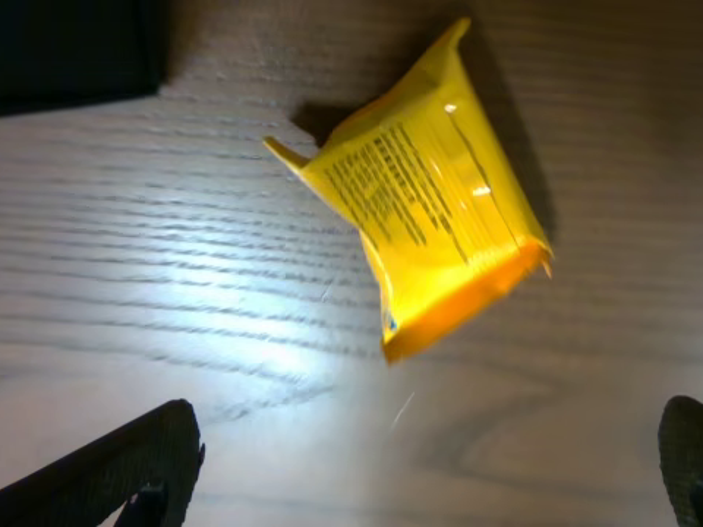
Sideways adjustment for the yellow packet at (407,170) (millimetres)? Left 4 millimetres.
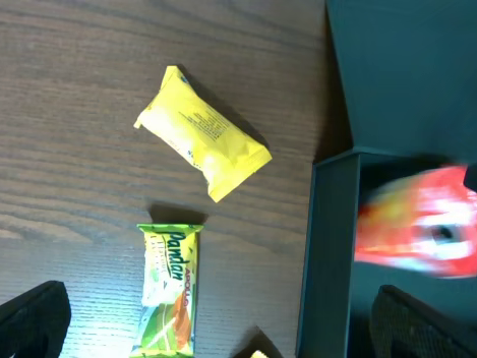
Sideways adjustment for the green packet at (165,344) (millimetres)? Left 43 millimetres.
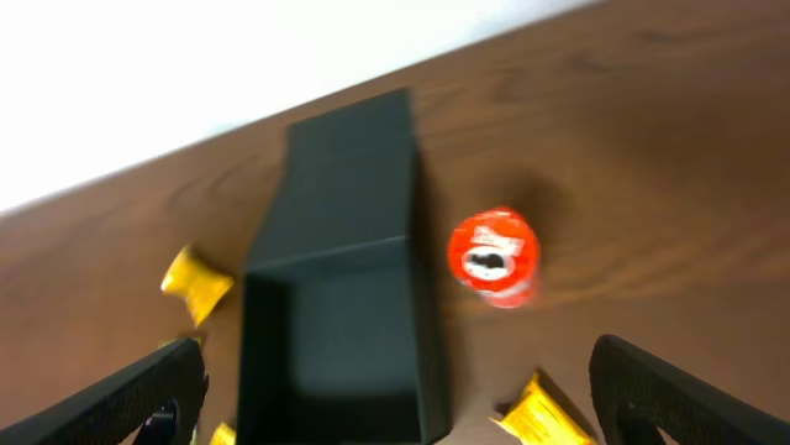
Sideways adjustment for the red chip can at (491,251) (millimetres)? Right 82 millimetres.
